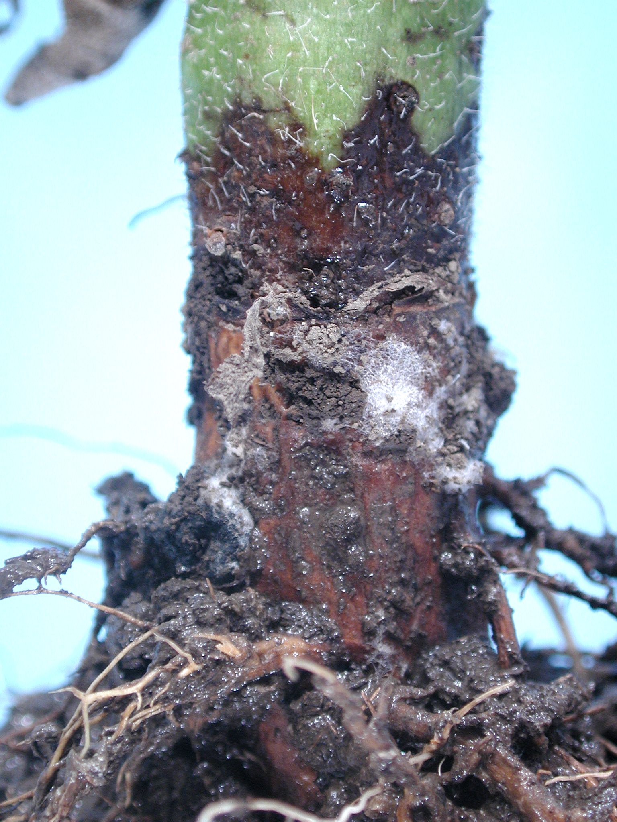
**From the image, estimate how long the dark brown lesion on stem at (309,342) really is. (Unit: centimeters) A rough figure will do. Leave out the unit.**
4

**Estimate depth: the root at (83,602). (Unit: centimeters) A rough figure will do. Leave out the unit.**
7

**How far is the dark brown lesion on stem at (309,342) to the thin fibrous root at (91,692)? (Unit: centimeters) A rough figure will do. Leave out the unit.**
3

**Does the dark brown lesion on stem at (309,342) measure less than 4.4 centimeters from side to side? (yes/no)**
Yes

